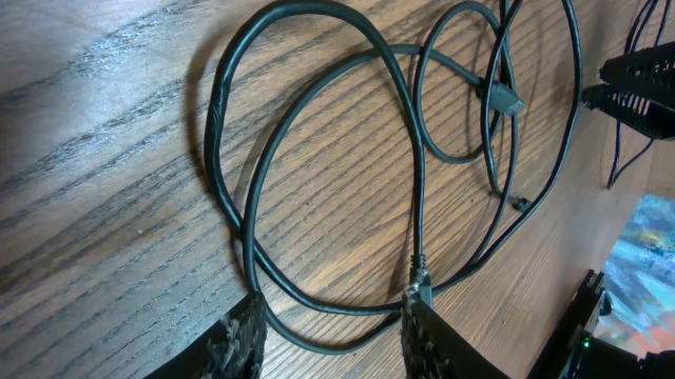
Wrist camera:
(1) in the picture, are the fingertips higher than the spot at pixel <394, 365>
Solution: yes
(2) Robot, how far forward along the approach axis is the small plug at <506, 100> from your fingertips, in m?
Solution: 0.150
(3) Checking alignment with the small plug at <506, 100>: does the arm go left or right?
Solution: right
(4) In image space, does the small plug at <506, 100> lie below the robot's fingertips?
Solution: no
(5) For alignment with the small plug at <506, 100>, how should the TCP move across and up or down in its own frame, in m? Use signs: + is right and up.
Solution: [0.108, 0.028]
